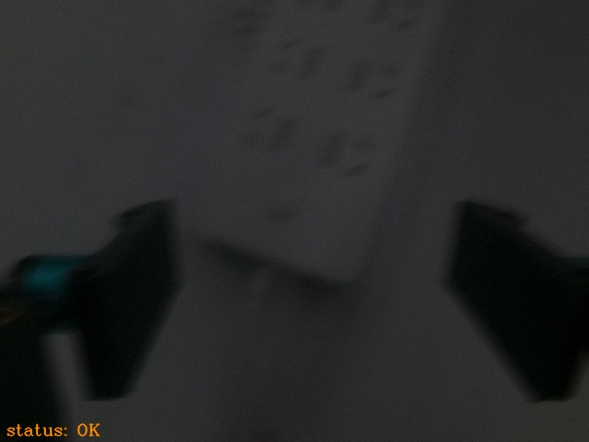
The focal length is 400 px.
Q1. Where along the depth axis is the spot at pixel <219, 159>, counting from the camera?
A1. Approximately 19.7 cm

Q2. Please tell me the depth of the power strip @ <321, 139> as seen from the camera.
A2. Approximately 19.6 cm

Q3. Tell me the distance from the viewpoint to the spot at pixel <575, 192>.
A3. Approximately 21.2 cm

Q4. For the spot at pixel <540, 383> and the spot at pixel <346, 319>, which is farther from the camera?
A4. The spot at pixel <346, 319>

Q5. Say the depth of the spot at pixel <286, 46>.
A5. Approximately 20.9 cm

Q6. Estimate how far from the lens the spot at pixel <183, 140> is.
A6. Approximately 23.1 cm

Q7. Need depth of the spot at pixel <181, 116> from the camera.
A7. Approximately 23.5 cm

